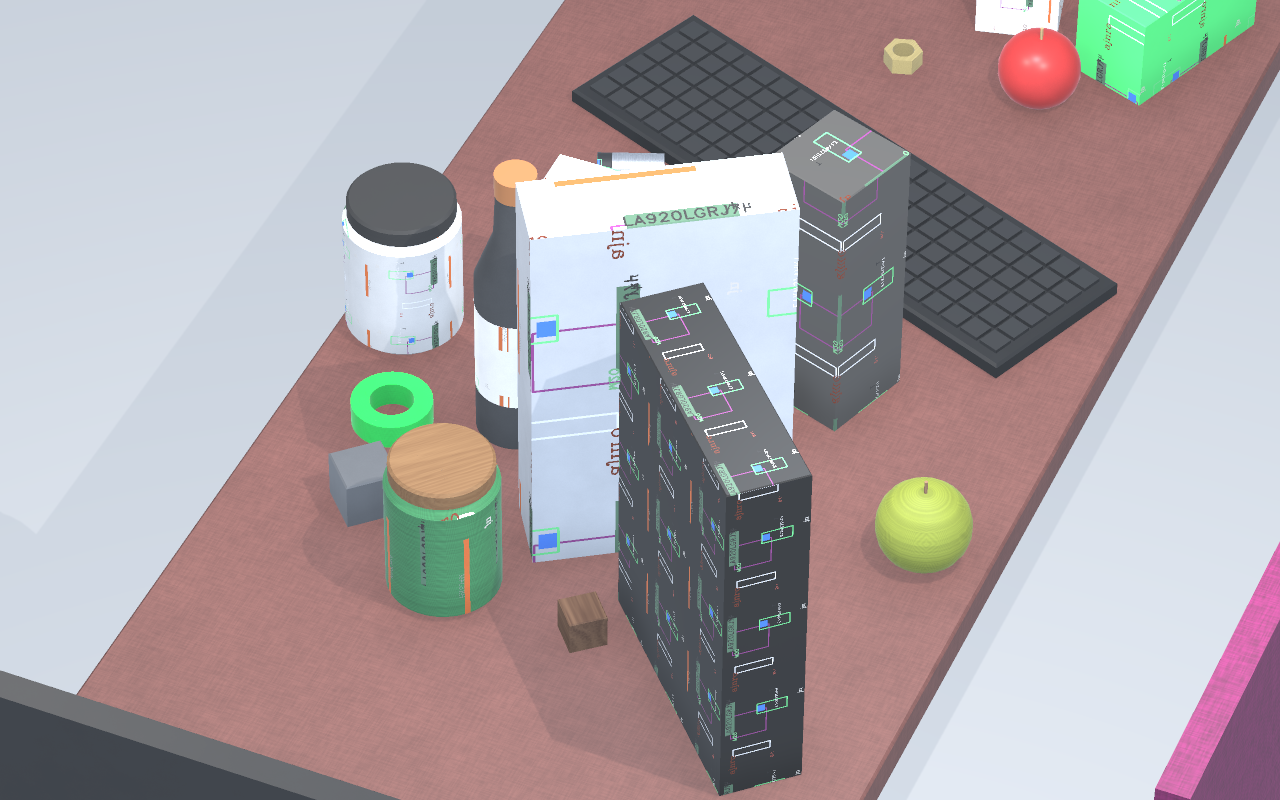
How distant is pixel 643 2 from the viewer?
4503mm

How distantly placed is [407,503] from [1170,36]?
2.608 feet

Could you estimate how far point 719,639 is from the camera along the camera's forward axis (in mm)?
3794

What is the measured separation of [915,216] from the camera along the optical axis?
4294mm

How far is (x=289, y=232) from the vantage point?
17.407 feet

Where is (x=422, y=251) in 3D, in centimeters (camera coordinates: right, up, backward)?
(-15.4, 10.5, -413.7)

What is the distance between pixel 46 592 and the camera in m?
4.963

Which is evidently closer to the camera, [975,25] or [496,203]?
[496,203]

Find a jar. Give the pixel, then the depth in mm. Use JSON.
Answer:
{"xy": [403, 258], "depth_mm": 4135}

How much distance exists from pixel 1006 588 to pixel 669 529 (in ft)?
3.821

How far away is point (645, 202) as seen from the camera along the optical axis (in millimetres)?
3874

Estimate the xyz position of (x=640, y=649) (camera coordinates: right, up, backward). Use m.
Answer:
(0.000, -0.170, -3.988)

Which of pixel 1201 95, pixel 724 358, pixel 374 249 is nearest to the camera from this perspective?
pixel 724 358

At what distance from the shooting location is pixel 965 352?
13.778 feet

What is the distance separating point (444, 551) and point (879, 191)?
0.394 meters

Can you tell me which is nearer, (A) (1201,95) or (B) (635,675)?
(B) (635,675)

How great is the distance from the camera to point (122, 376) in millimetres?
5162

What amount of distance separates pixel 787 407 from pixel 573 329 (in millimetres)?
176
